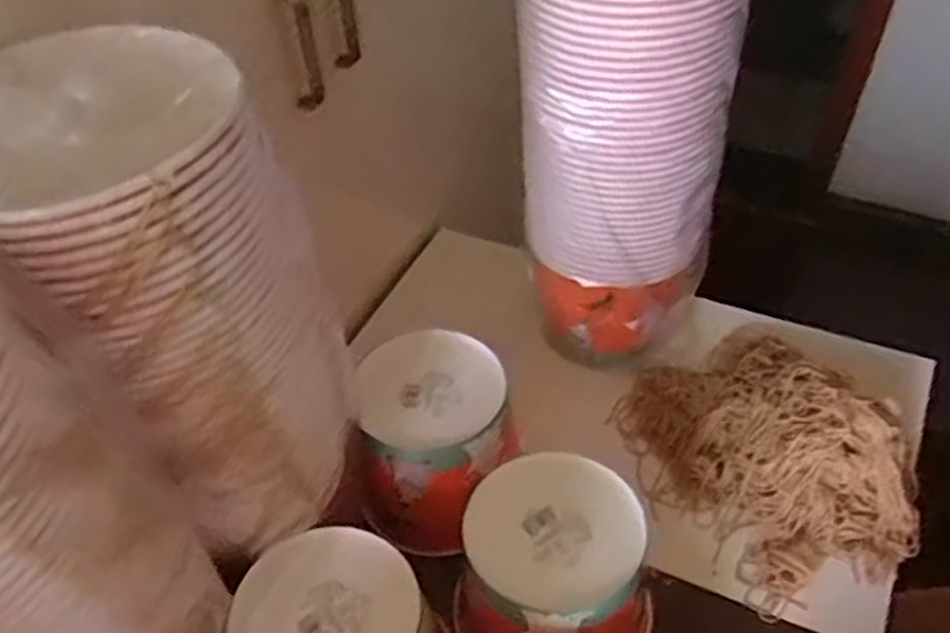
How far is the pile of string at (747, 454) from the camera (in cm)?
72.1
